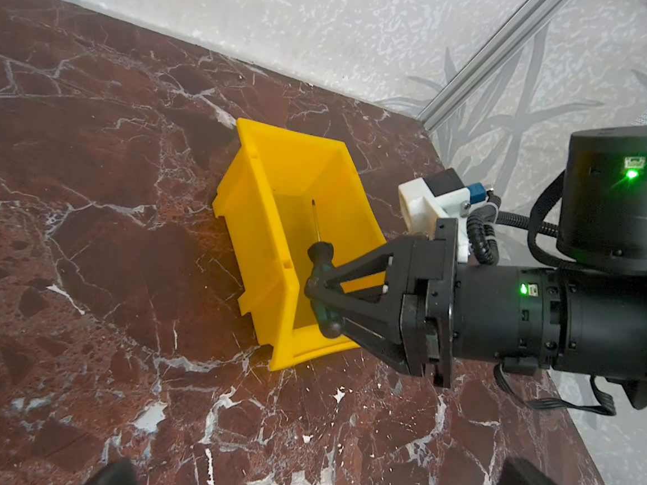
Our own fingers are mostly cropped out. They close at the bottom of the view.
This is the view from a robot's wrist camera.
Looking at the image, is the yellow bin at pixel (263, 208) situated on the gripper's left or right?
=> Left
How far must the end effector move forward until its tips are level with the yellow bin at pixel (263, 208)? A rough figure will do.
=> 20cm
